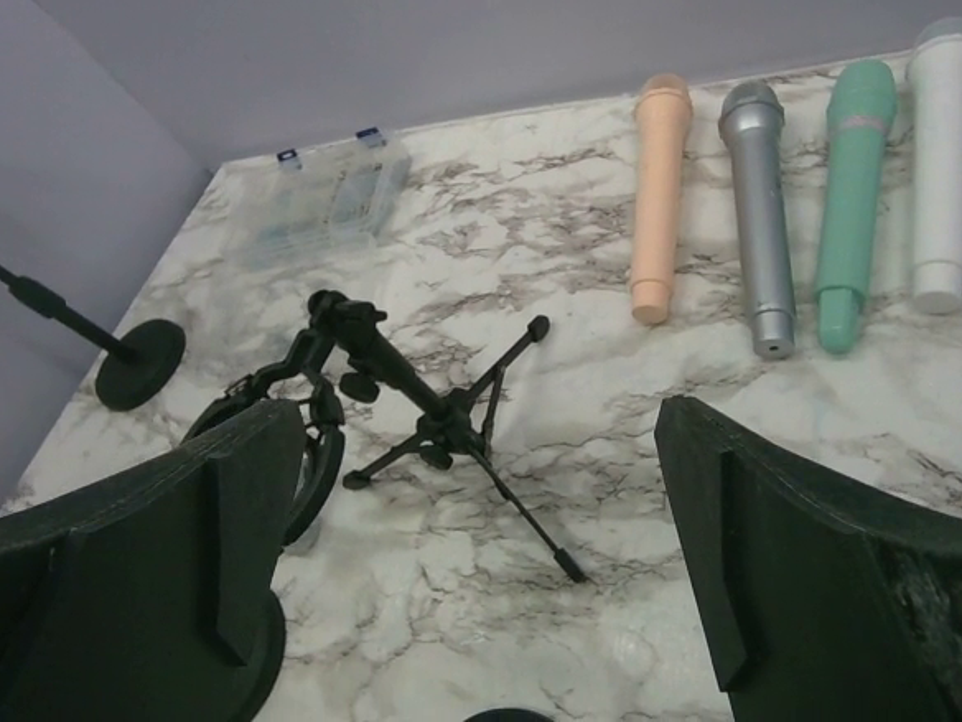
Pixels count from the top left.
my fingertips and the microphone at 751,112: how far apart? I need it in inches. Roughly 17.0 in.
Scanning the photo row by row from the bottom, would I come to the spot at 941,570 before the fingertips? Yes.
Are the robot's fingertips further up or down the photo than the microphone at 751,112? Down.
